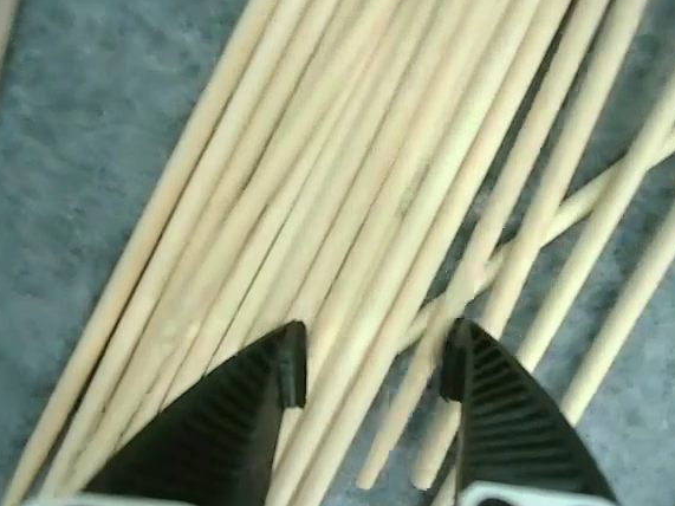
Question: What's the z-distance of the surface at (267,153) from the camera, in cm? No need to be exact. Leave out the unit.
Answer: 13

Question: Tell me the distance from the viewpoint to the surface at (44,199). Report lengths in cm. No need to be exact. Leave out the unit.
Answer: 13

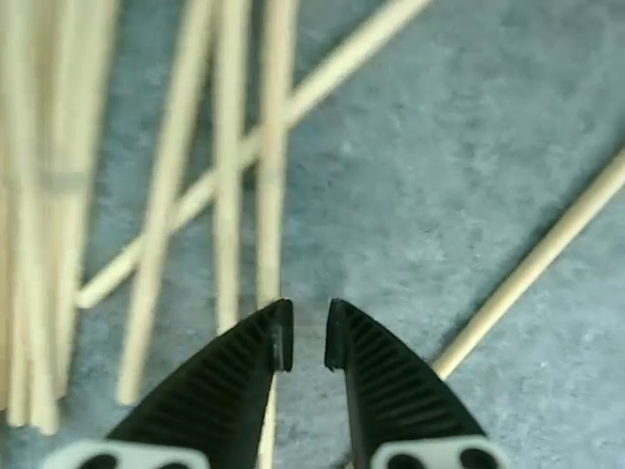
Question: What's the z-distance of the surface at (160,83) from the camera, in cm? No need to be exact. Leave out the unit.
Answer: 11

Question: Tell me the distance from the viewpoint to the surface at (251,253). Report lengths in cm. No need to be exact. Leave out the unit.
Answer: 13

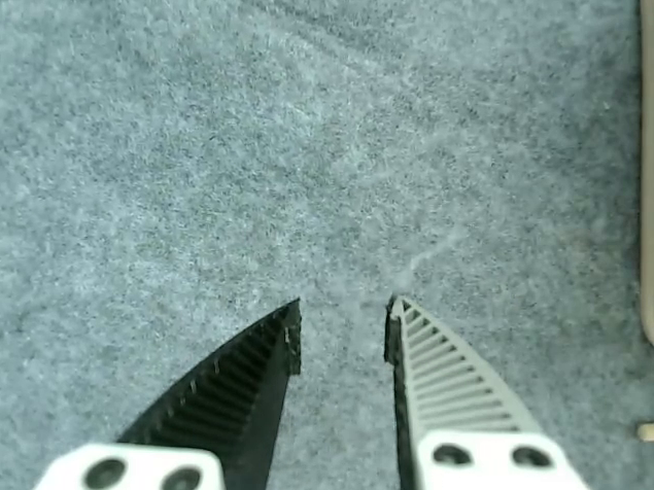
Question: What's the z-distance of the surface at (592,286) from the camera, in cm? No need to be exact. Leave out the unit.
Answer: 16

Question: Tell me the distance from the viewpoint to the surface at (80,38). Report lengths in cm. No need to be exact. Leave out the unit.
Answer: 16

